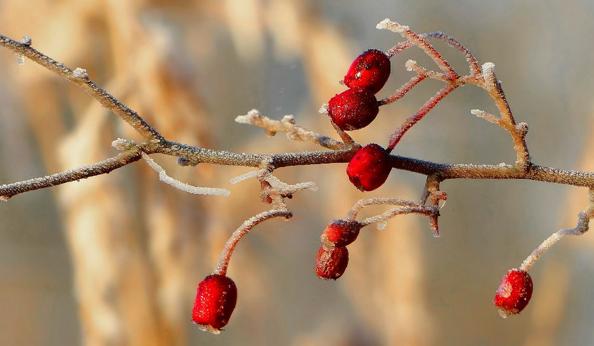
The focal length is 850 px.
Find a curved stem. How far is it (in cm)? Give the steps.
Pixel: (243, 232)
Edge pixels: (214, 271), (286, 210)
Size in pixels = √((286 - 214)² + (271 - 210)²) = 94 px
True size ≈ 1.6 cm
Distance = focal length · true size / size in pixels = 850 · 1.6 / 94 = 14.5 cm
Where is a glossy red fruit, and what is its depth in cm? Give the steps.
Pixel: (214, 302)
Edge pixels: (205, 330), (223, 275)
Size in pixels = √((223 - 205)² + (330 - 275)²) = 58 px
True size ≈ 1.0 cm
Distance = focal length · true size / size in pixels = 850 · 1.0 / 58 = 14.7 cm
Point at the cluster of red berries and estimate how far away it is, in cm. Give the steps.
Pixel: (362, 116)
Edge pixels: (363, 52), (365, 189)
Size in pixels = √((365 - 363)² + (189 - 52)²) = 137 px
True size ≈ 2.4 cm
Distance = focal length · true size / size in pixels = 850 · 2.4 / 137 = 14.9 cm
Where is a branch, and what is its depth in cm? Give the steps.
Pixel: (288, 129)
Edge pixels: (235, 118), (346, 147)
Size in pixels = √((346 - 235)² + (147 - 118)²) = 115 px
True size ≈ 2.0 cm
Distance = focal length · true size / size in pixels = 850 · 2.0 / 115 = 14.8 cm
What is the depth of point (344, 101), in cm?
14.9
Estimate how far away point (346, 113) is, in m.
0.148
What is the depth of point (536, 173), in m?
0.159
